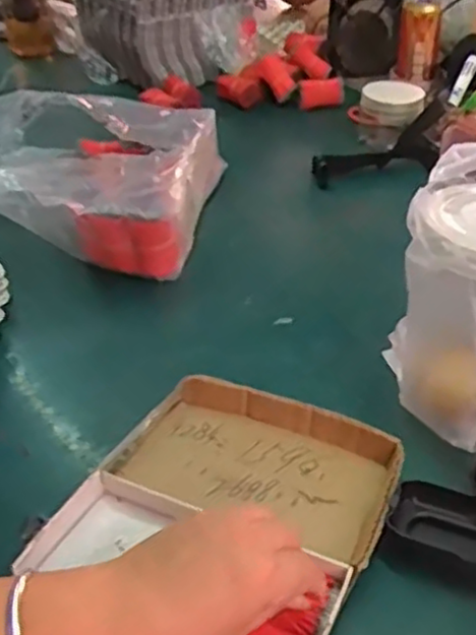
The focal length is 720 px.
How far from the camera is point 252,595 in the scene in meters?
0.343

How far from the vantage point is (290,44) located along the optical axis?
112.5cm

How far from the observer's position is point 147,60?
3.589ft

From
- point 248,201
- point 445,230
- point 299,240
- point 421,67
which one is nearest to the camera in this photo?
point 445,230

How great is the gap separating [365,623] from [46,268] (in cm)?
49.0

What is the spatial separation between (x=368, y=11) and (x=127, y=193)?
595mm

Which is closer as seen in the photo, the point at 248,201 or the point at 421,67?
the point at 248,201

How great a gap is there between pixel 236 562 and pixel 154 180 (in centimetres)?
48.1

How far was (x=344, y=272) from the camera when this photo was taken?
0.718 m

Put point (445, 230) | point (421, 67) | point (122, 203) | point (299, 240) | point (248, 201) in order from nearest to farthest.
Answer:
point (445, 230), point (122, 203), point (299, 240), point (248, 201), point (421, 67)

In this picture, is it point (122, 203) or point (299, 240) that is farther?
point (299, 240)

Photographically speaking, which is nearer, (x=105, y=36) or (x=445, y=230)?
(x=445, y=230)

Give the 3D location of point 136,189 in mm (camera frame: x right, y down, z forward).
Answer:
(-96, -122, 727)

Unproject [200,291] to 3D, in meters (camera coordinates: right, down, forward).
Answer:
(-0.035, -0.024, 0.730)

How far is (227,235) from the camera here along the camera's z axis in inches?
31.42

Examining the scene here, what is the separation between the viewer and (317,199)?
872 mm

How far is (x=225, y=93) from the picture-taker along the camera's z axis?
1.089 metres

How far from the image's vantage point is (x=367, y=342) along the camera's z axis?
631 millimetres

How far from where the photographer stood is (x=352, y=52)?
3.805 feet

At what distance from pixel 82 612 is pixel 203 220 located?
1.792 feet

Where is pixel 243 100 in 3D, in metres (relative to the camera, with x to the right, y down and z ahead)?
(0.011, -0.308, 1.071)

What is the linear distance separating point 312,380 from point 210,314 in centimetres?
13.3

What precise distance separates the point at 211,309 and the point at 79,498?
0.264 metres
